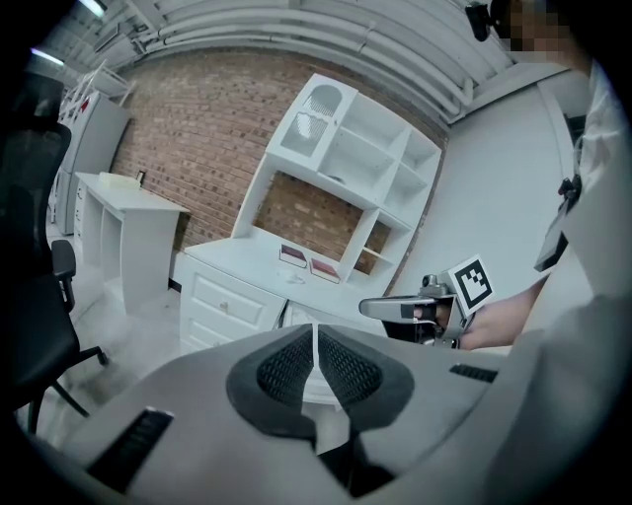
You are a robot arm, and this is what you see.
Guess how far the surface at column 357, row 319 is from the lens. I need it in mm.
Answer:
530 mm.
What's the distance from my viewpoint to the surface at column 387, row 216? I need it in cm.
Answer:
83.4 cm.
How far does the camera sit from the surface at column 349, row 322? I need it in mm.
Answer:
547 mm.
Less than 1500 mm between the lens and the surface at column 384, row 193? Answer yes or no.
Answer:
Yes.
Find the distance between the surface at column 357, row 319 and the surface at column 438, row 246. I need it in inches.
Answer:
37.0 in.
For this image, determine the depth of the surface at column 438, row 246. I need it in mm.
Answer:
952 mm.
